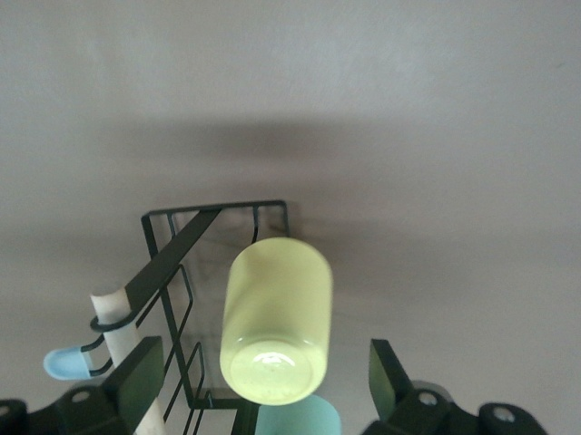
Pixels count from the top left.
open gripper how much for the yellow cup at 277,317? Roughly is fine. In reality, the yellow cup at 277,317 is 6 cm wide.
What's the real length of the yellow cup at 277,317, longest dimension? Roughly is fine. End to end, the yellow cup at 277,317 spans about 10 cm.
Which sits further from the lens, the yellow cup at 277,317 or the mint cup at 300,420? As for the mint cup at 300,420 and the yellow cup at 277,317, the farther away is the mint cup.
What's the spatial distance between the yellow cup at 277,317 and the mint cup at 300,420? Roughly is fine. The direct distance between the yellow cup at 277,317 and the mint cup at 300,420 works out to 13 cm.
